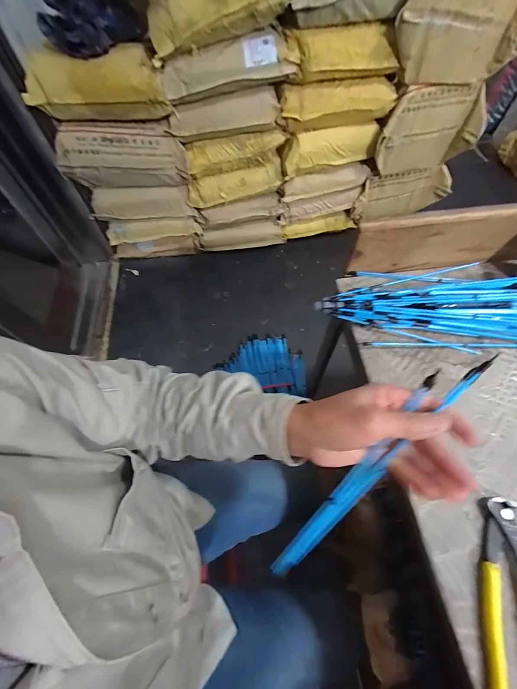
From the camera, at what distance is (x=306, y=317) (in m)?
1.27

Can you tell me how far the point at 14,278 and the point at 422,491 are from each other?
1.77 metres

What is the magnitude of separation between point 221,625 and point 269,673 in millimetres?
84

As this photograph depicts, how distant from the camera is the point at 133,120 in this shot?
1.01m

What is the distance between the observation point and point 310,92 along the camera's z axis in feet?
3.39

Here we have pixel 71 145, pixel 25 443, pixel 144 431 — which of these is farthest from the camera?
pixel 71 145

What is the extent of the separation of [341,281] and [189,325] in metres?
1.00

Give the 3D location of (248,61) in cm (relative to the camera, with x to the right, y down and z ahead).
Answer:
(-3.3, -93.2, 97.3)

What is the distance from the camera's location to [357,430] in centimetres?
22.7

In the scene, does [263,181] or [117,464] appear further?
[263,181]

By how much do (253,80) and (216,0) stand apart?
22.6 centimetres

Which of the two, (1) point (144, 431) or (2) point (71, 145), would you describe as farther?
(2) point (71, 145)

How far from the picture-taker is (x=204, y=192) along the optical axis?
4.181 ft

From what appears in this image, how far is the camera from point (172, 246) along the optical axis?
1444 mm

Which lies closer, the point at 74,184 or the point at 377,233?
the point at 377,233

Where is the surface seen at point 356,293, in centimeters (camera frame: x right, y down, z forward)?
(13.9, -7.2, 41.8)

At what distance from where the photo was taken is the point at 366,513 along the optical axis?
801 mm

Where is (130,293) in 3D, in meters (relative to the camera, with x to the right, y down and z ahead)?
(-0.608, -0.244, 1.406)

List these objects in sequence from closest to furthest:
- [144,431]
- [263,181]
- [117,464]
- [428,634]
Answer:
[117,464] → [144,431] → [428,634] → [263,181]

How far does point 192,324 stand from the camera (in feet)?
4.46

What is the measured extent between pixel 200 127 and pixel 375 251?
3.465 feet

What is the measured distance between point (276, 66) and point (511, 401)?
3.811 ft

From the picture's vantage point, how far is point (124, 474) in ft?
0.89
